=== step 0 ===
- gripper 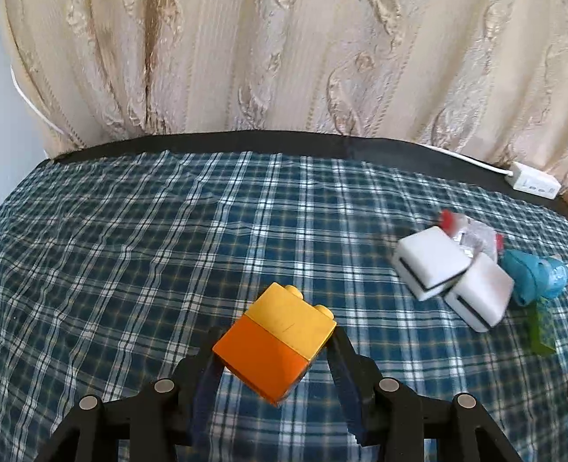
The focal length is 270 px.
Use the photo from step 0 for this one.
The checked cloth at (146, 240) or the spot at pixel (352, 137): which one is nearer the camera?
The checked cloth at (146, 240)
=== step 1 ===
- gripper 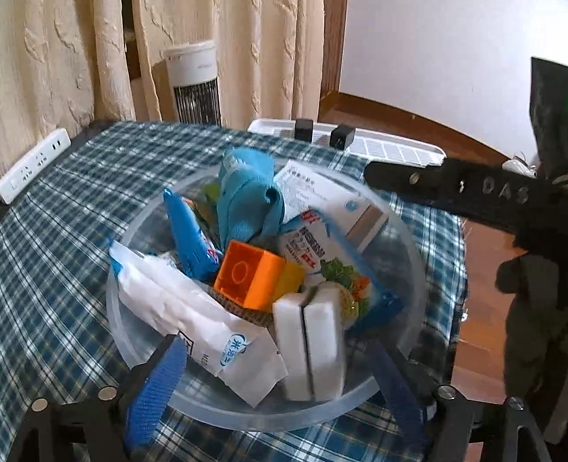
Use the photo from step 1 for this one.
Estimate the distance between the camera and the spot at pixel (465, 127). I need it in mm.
Roughly 1963mm
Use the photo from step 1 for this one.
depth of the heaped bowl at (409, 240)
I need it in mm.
Roughly 193mm
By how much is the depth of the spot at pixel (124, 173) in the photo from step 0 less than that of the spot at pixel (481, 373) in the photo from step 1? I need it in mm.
470mm
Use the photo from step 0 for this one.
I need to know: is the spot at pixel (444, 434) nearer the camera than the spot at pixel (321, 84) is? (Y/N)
Y
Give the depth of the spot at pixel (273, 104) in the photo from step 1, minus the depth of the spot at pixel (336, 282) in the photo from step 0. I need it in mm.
841mm
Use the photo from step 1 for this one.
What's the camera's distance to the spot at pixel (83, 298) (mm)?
Roughly 184mm
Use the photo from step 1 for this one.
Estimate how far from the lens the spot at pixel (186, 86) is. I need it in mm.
Roughly 537mm
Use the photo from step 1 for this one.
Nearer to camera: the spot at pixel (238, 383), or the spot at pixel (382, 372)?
The spot at pixel (382, 372)
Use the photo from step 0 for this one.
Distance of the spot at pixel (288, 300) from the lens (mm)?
Roughly 104mm
